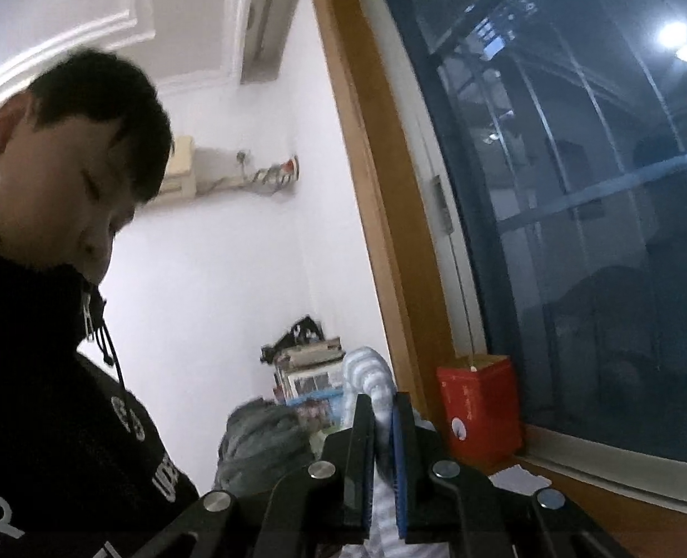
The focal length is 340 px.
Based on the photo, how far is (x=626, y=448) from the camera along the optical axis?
1.036 ft

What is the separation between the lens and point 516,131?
18.93 inches

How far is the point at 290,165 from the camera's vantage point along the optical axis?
136.7cm

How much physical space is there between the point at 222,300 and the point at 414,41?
1154 millimetres

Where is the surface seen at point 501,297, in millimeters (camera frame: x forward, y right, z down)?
(583, 290, 29)

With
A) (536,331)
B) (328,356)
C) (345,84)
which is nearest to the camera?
(536,331)

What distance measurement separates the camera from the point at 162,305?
4.181 feet

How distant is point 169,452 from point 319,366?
2.643 ft

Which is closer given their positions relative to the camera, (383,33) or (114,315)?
(383,33)

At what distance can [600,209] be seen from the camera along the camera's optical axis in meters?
0.36

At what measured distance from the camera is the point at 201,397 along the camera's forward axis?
1.26m

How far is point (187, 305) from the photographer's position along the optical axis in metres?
1.30

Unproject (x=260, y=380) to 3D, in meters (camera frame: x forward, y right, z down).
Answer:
(1.335, -0.349, 0.412)

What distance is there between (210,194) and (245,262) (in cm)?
34.6

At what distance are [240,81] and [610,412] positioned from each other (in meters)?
1.91

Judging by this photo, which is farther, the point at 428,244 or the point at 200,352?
the point at 200,352

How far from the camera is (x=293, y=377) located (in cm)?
104.8

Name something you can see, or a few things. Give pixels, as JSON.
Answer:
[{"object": "wooden-framed window", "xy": [621, 218]}]
